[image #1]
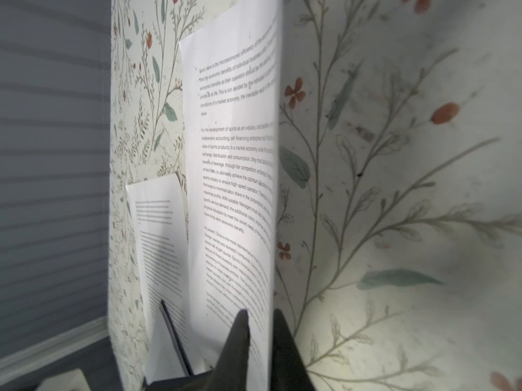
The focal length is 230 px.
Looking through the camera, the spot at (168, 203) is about 278 mm away.
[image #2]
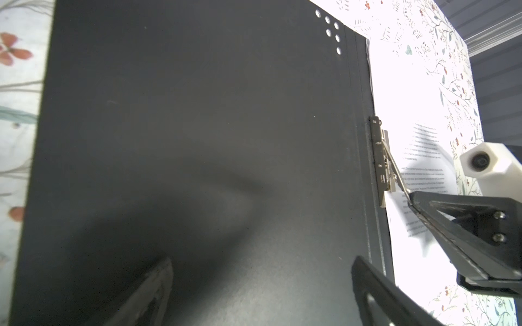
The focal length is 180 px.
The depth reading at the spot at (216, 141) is 117 mm.
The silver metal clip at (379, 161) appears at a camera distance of 207 mm.
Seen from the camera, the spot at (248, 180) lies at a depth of 124 mm.
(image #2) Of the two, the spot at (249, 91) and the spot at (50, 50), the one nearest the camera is the spot at (50, 50).
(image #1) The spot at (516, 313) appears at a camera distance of 74 mm.
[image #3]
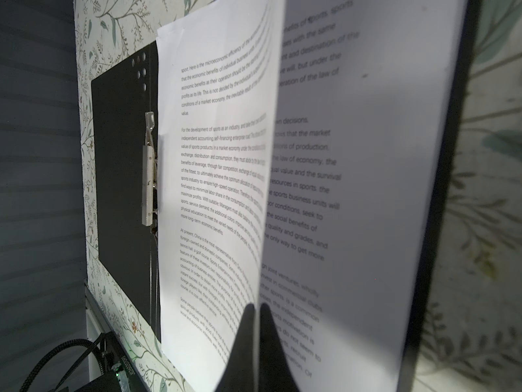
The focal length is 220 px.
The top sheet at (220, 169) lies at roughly 162 mm from the camera.
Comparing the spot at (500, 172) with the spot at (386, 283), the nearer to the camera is the spot at (500, 172).
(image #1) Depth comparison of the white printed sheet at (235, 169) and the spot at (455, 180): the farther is the white printed sheet at (235, 169).
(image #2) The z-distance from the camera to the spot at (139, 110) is 99 mm.
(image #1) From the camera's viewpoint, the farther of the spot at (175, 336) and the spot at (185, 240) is the spot at (175, 336).
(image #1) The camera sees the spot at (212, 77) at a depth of 178 mm.
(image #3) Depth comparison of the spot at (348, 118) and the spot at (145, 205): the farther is the spot at (145, 205).
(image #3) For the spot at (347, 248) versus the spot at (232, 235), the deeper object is the spot at (232, 235).
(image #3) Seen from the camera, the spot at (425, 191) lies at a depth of 83 mm.
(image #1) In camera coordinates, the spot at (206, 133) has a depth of 194 mm.
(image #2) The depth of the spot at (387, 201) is 211 mm.
